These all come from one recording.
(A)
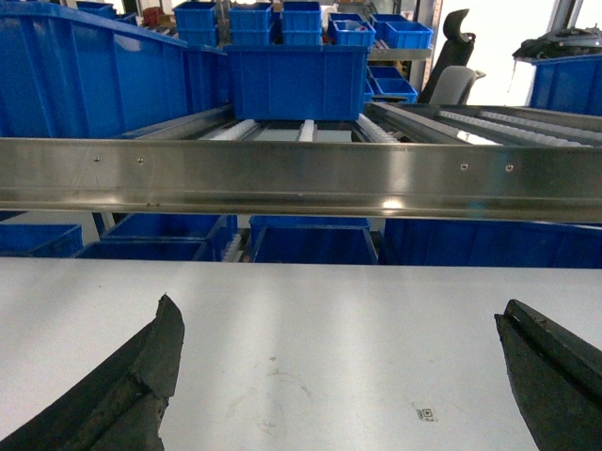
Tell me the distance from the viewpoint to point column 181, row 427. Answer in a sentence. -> The camera sees point column 181, row 427 at a depth of 33.8 cm.
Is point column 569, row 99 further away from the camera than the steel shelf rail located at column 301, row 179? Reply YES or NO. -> YES
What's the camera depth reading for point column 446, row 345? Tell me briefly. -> Point column 446, row 345 sits 42.8 cm from the camera.
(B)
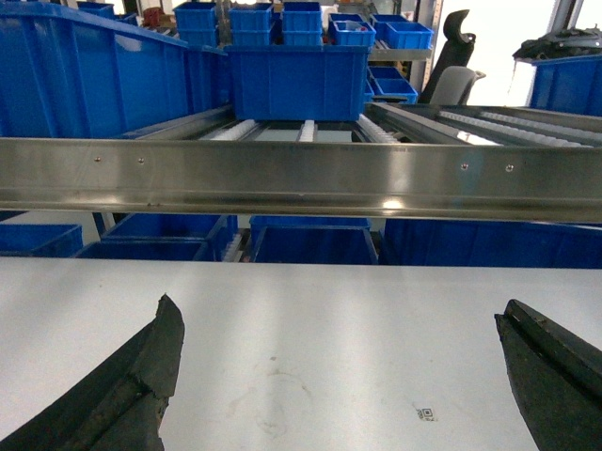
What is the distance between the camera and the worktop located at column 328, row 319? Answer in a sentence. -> The range from the camera to the worktop located at column 328, row 319 is 46.2 cm.
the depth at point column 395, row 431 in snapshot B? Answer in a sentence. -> The z-distance from the camera to point column 395, row 431 in snapshot B is 33.8 cm.
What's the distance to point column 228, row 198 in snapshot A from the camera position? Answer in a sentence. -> The z-distance from the camera to point column 228, row 198 in snapshot A is 50.8 cm.
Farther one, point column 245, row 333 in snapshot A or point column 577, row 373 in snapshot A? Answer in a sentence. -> Between point column 245, row 333 in snapshot A and point column 577, row 373 in snapshot A, the one lying at greater depth is point column 245, row 333 in snapshot A.
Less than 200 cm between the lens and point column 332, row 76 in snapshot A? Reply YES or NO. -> YES
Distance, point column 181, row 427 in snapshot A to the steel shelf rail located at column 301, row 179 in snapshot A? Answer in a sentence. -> The 3D distance between point column 181, row 427 in snapshot A and the steel shelf rail located at column 301, row 179 in snapshot A comes to 31.0 cm.
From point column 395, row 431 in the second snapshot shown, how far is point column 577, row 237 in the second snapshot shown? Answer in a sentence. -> Point column 577, row 237 in the second snapshot shown lies at a distance from point column 395, row 431 in the second snapshot shown of about 72.7 cm.
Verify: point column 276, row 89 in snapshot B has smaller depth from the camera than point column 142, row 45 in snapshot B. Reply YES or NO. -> NO
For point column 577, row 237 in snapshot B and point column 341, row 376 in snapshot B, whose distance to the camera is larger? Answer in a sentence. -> Between point column 577, row 237 in snapshot B and point column 341, row 376 in snapshot B, the object deeper in the scene is point column 577, row 237 in snapshot B.
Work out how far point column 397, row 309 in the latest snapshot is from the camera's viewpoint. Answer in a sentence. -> Relative to the camera, point column 397, row 309 in the latest snapshot sits at a depth of 48.0 cm.
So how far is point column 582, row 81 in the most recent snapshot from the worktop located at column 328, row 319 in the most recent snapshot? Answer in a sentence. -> The segment joining point column 582, row 81 in the most recent snapshot and the worktop located at column 328, row 319 in the most recent snapshot has a length of 108.4 cm.
